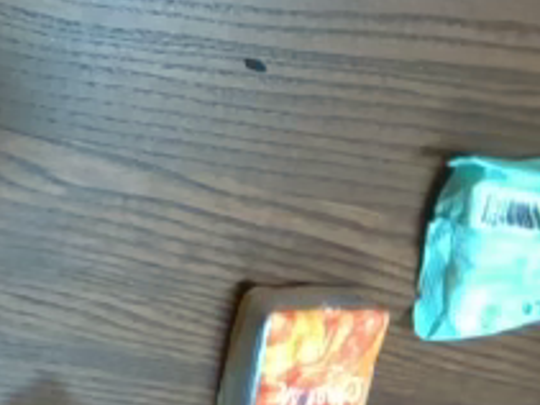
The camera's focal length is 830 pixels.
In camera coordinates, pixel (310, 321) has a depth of thirty centimetres.
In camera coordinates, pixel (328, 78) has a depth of thirty-one centimetres.
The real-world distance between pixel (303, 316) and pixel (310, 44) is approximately ten centimetres.
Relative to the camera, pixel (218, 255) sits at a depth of thirty-one centimetres.
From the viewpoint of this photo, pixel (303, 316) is thirty centimetres away.
